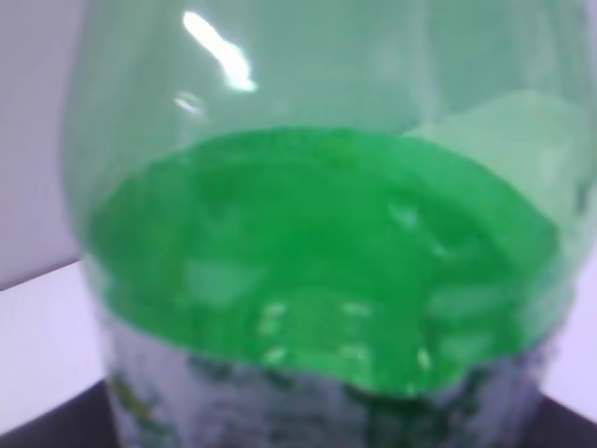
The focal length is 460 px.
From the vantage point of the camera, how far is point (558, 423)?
67 mm

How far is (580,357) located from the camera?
24.5cm

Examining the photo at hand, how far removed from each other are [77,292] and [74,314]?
16mm

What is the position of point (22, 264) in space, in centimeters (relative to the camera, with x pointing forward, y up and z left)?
(26.6, -3.1, 16.0)

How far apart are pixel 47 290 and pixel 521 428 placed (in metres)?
0.247

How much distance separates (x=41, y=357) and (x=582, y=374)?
0.263 meters

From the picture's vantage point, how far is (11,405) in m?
0.189

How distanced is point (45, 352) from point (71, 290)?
4.3 centimetres

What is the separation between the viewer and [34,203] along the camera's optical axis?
0.921ft

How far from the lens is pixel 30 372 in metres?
0.203

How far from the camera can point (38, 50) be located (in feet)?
0.805

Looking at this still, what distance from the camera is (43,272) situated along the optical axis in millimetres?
270

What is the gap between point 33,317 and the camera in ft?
0.754

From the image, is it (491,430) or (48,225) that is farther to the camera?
(48,225)

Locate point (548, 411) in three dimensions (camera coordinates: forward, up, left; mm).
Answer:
(71, -31, -38)
